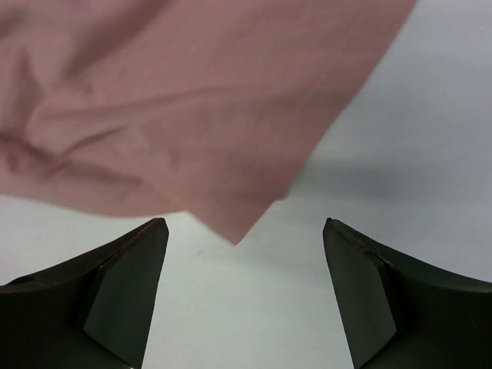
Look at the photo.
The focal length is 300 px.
(1) Should the hand be moved left or right to match up with the t-shirt at (192, 115)?
Solution: Left.
(2) how far forward must the claw go to be level with the t-shirt at (192, 115)
A rough figure will do.
Solution: Approx. 91 millimetres.
